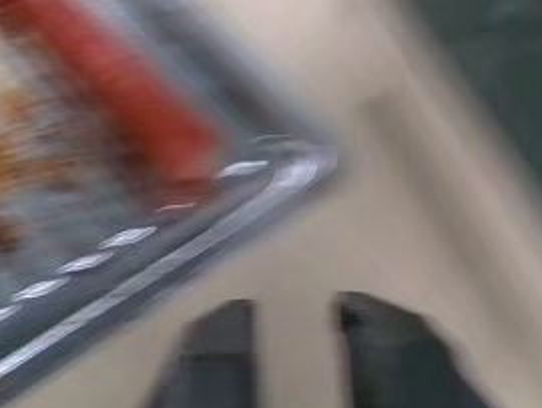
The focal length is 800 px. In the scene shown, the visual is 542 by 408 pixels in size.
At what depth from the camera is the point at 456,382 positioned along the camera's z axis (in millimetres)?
76

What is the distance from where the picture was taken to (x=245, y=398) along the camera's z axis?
74 millimetres

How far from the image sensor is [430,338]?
0.08 meters

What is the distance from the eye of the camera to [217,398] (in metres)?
0.07

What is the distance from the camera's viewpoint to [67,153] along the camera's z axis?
0.22 metres
